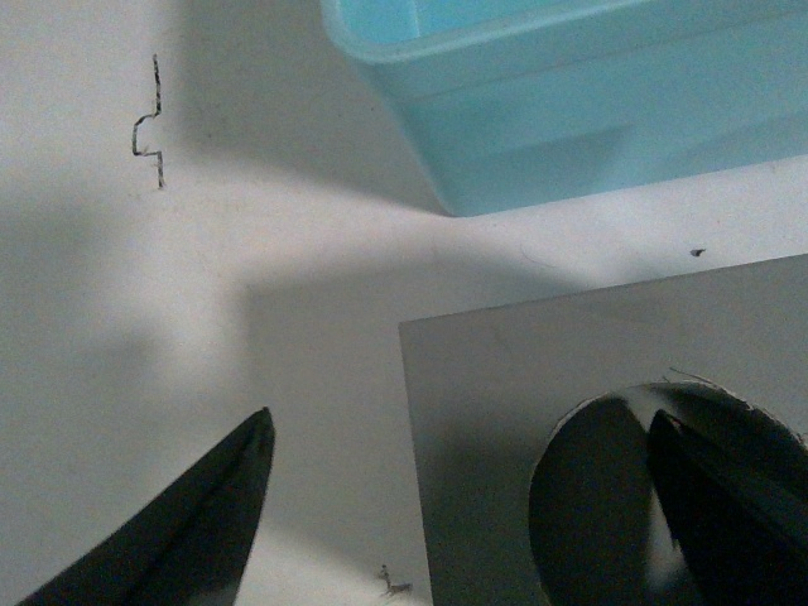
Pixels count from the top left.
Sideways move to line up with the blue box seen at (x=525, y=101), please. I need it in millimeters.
right: 19 millimeters
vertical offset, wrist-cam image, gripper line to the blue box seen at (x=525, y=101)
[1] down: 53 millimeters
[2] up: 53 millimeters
[2] up: 53 millimeters
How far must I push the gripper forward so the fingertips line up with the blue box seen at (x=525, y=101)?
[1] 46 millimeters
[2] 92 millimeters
[1] 46 millimeters
